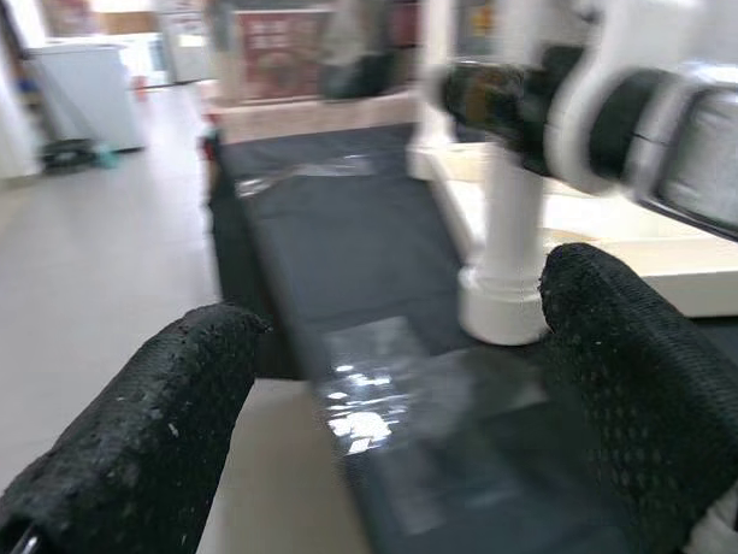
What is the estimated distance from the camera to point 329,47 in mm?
1116

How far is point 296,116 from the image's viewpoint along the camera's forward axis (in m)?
1.141

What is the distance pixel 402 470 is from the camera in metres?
0.232

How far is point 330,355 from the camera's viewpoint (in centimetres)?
31.4

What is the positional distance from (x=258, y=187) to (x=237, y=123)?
586mm

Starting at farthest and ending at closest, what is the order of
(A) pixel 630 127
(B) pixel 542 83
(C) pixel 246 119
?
(C) pixel 246 119 > (B) pixel 542 83 > (A) pixel 630 127

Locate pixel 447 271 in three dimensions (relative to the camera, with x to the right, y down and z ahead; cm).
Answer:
(6.3, -0.5, 40.0)

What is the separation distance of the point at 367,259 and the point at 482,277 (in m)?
0.141

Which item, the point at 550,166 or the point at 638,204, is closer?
the point at 638,204

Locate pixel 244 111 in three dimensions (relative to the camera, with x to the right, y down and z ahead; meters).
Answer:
(-0.283, -0.376, 1.100)

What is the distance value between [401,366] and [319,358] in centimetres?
5.3

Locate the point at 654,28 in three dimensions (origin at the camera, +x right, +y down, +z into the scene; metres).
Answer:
(0.105, -0.092, 0.178)

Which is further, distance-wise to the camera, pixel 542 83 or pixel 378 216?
pixel 378 216

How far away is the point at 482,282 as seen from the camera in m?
0.303

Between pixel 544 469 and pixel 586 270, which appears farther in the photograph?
pixel 544 469

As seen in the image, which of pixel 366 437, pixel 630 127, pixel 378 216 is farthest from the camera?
pixel 378 216

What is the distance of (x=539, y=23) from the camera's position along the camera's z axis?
24.0 cm

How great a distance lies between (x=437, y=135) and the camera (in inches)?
21.58

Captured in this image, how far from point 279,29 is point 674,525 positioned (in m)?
1.189

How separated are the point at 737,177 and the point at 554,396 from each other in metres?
0.155

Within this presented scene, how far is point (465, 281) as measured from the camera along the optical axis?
12.38 inches

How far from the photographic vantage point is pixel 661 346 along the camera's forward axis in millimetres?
67
